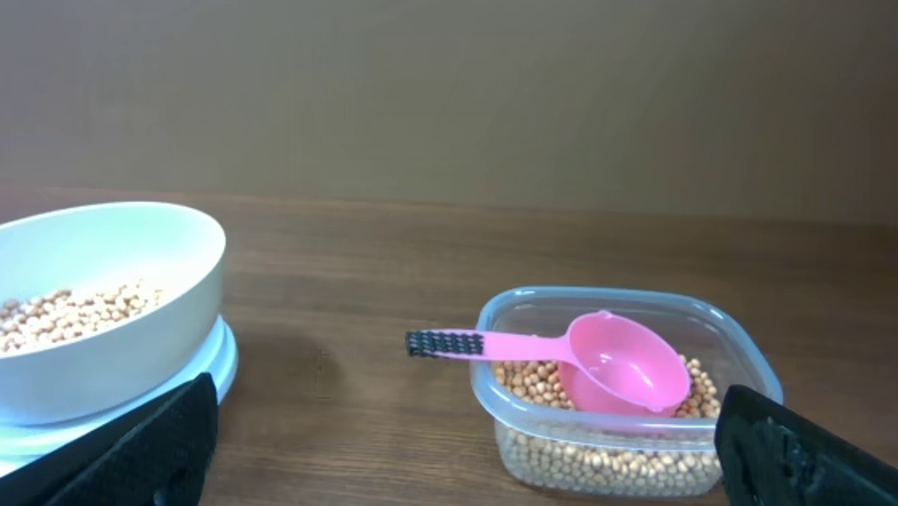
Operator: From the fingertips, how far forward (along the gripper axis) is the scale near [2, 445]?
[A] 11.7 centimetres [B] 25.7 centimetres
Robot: A
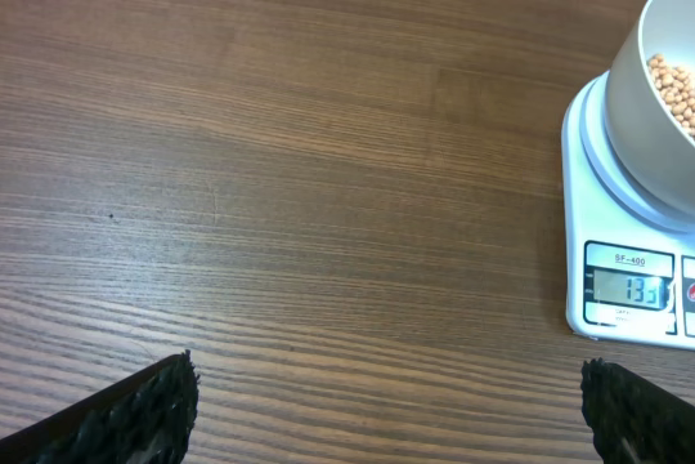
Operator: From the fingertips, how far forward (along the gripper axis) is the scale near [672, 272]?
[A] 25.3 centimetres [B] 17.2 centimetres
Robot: B
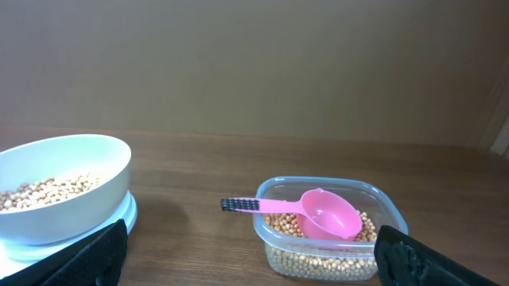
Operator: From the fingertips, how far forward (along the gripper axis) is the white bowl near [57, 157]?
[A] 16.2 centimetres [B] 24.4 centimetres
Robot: B
